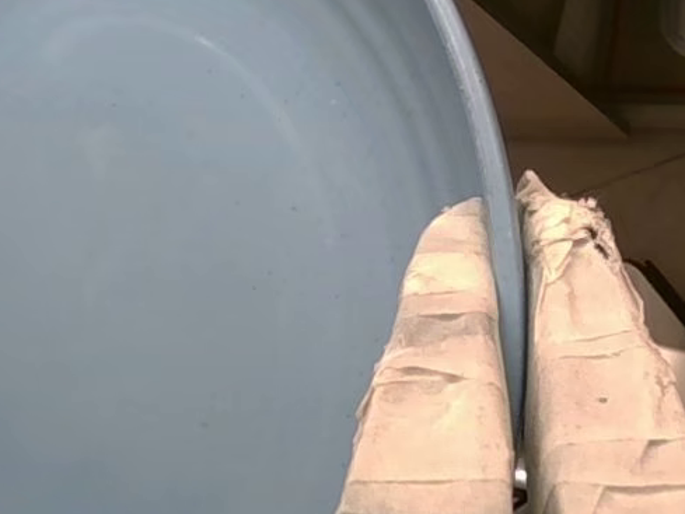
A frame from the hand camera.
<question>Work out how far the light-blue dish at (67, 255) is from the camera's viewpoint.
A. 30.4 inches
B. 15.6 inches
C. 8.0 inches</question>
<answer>C</answer>
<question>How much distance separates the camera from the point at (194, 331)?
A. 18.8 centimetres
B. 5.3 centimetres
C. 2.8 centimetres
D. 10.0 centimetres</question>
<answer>A</answer>
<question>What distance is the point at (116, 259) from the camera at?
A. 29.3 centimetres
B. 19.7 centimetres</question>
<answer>B</answer>
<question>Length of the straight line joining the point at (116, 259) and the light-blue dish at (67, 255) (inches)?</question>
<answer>0.5 inches.</answer>
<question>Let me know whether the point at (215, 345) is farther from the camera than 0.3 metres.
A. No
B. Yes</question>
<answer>A</answer>
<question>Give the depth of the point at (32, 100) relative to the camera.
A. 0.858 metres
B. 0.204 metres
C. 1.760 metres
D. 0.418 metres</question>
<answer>B</answer>
